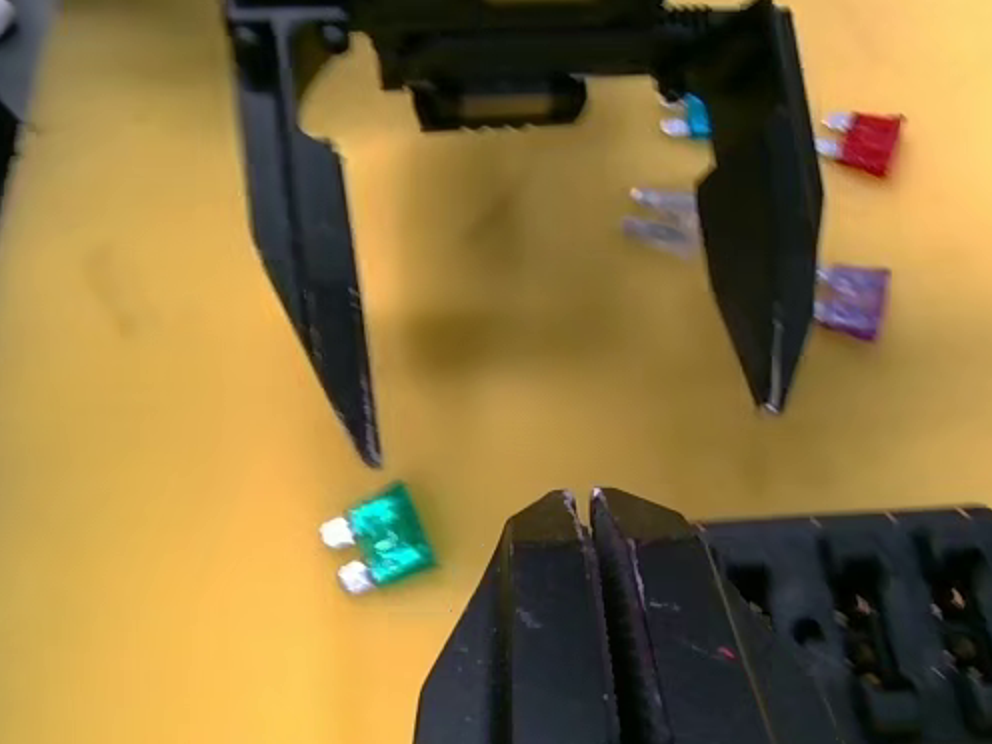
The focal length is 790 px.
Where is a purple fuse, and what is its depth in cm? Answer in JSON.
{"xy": [851, 293], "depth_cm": 17.2}
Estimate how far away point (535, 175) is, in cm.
18.9
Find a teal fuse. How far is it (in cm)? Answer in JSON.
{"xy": [385, 527], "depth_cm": 14.9}
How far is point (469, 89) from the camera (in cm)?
15.5
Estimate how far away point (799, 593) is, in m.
0.120
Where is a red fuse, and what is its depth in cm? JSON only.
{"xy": [869, 143], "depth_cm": 19.0}
